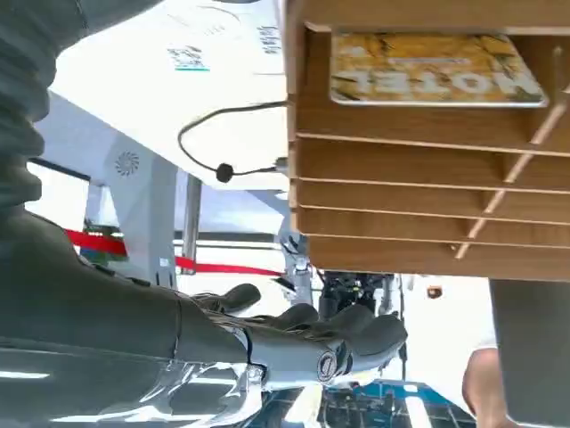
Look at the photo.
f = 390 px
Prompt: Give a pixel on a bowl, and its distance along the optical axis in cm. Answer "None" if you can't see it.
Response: None

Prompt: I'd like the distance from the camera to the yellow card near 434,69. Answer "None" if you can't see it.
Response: 10.5 cm

